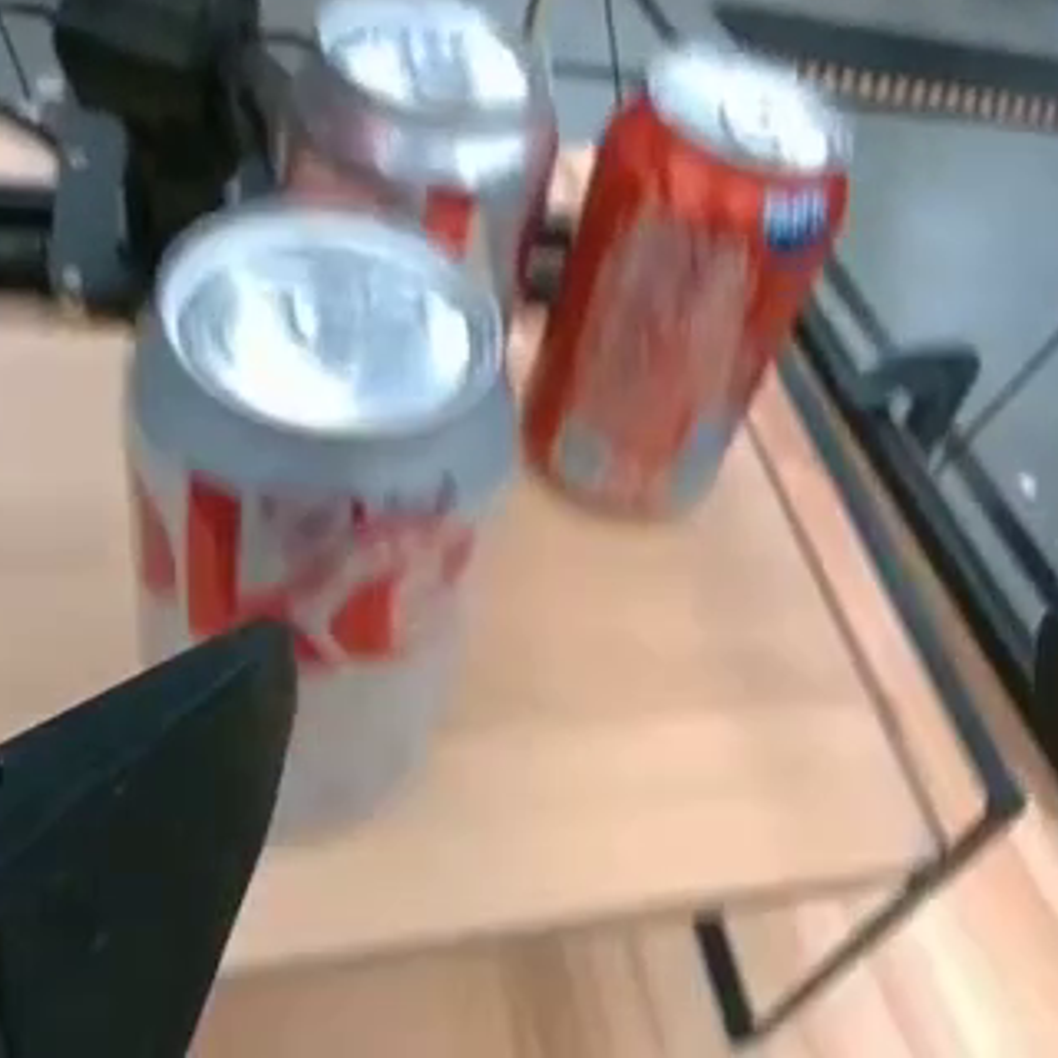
The red can seen at <722, 183> width?
0.060 metres wide.
Of the two, the red can seen at <722, 183> and the Diet Coke can seen at <325, 424>, which one is farther back?
The red can is farther.
I'd like the real length of the red can seen at <722, 183>, please.
0.132 metres, roughly.
